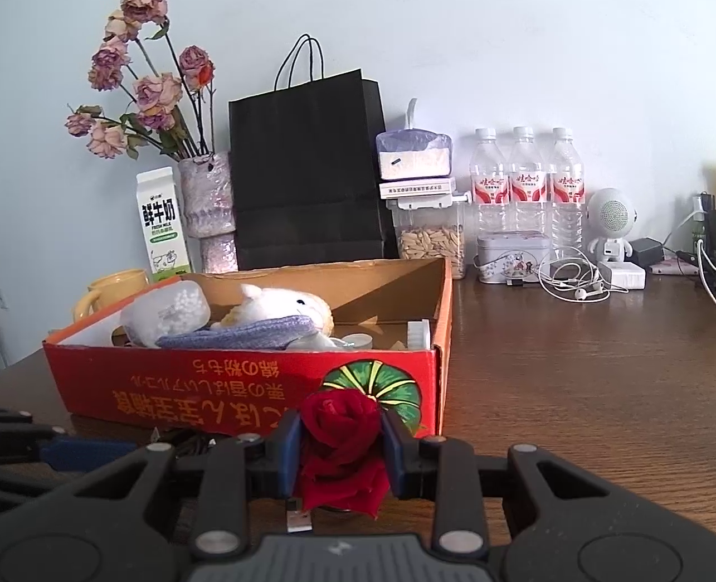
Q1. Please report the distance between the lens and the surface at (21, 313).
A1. 119.5 centimetres

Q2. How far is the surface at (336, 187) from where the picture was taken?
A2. 61.7 centimetres

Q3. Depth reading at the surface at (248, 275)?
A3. 46.8 centimetres

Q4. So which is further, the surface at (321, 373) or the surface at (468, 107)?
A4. The surface at (468, 107)

